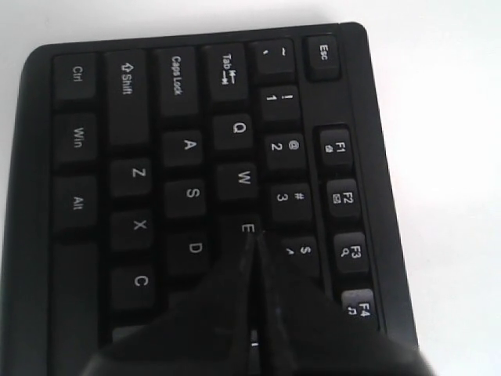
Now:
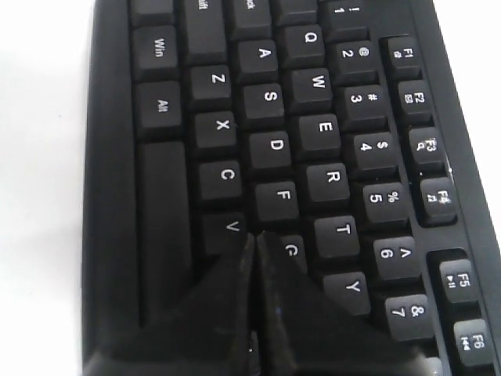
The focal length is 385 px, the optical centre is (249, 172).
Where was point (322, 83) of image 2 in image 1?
[248, 179]
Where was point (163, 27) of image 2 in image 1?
[83, 115]
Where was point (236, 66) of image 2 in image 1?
[159, 159]
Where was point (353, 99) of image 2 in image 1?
[278, 198]
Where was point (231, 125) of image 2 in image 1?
[148, 224]
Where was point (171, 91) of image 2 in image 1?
[87, 188]
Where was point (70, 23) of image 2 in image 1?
out of view
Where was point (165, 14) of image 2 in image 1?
[87, 99]
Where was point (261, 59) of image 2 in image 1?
[185, 152]
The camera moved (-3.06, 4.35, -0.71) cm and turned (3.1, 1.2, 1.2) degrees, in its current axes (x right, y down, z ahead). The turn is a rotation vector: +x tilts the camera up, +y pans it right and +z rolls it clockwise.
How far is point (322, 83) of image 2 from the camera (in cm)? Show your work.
Same point in image 1: (248, 179)
Lens distortion: small
Corrected for the turn = (248, 179) rotated by (-3.1, -1.2, -1.2) degrees = (240, 200)
Disparity in y = 200 - 83 = 117 px
Pixels from centre = 200 - 172 = 28 px
Depth = (focal length · move down - pixels from centre · move ahead) / disparity = (385 · 4.35 - 28 · (-0.71)) / 117 = (1674.75 - (-19.88)) / 117 = 1694.63 / 117 = 14.5 cm
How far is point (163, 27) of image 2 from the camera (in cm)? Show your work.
Same point in image 1: (83, 115)
Lens distortion: small
Corrected for the turn = (83, 115) rotated by (-3.1, -1.2, -1.2) degrees = (73, 139)
Disparity in y = 139 - 27 = 112 px
Pixels from centre = 139 - 172 = -33 px
Depth = (focal length · move down - pixels from centre · move ahead) / disparity = (385 · 4.35 - (-33) · (-0.71)) / 112 = (1674.75 - 23.43) / 112 = 1651.32 / 112 = 14.7 cm
